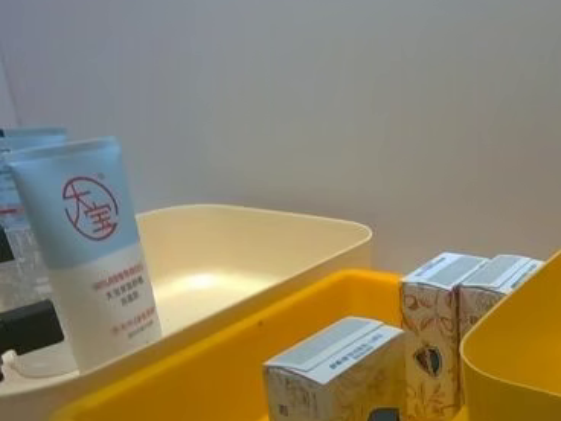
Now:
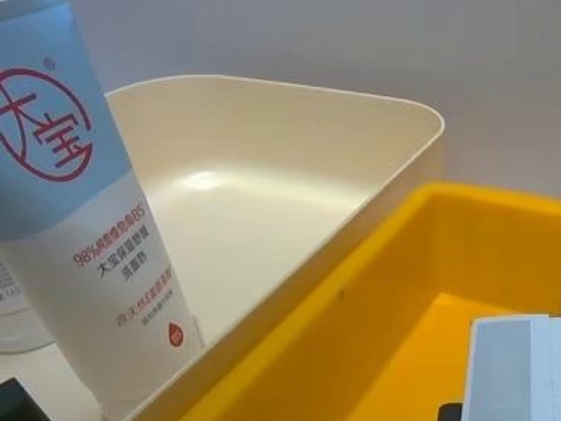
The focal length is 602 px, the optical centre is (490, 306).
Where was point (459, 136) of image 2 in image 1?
[392, 249]
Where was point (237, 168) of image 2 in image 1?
[230, 273]
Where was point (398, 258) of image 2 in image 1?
[312, 313]
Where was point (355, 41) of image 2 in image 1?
[321, 182]
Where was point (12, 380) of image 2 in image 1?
[48, 301]
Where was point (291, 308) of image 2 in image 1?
[224, 327]
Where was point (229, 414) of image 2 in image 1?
[167, 374]
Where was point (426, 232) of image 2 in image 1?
[339, 301]
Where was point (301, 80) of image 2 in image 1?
[282, 209]
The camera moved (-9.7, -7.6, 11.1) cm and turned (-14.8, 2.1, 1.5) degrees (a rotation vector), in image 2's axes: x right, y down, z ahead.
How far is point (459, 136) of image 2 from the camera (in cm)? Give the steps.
In image 1: (392, 249)
Lens distortion: small
With the camera's turn undone = (392, 249) rotated by (14.8, -2.1, -1.5) degrees = (359, 87)
Parallax in x = 359 - 459 = -100 px
Pixels from centre = 359 - 490 = -131 px
Depth = (focal length · move right - pixels from centre · move ahead) / parallax = (602 · (-9.7) - (-131) · 11.1) / (-100) = (-5839.4 - (-1454.1)) / (-100) = -4385.3 / (-100) = 43.9 cm
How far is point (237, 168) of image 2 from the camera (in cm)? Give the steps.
In image 1: (230, 273)
Lens distortion: small
With the camera's turn undone = (230, 273) rotated by (14.8, -2.1, -1.5) degrees = (187, 117)
Parallax in y = 117 - 168 = -51 px
Pixels from centre = 117 - 306 = -189 px
Depth = (focal length · move down - pixels from centre · move ahead) / parallax = (602 · (-7.6) - (-189) · 11.1) / (-51) = (-4575.2 - (-2097.9)) / (-51) = -2477.3 / (-51) = 48.6 cm
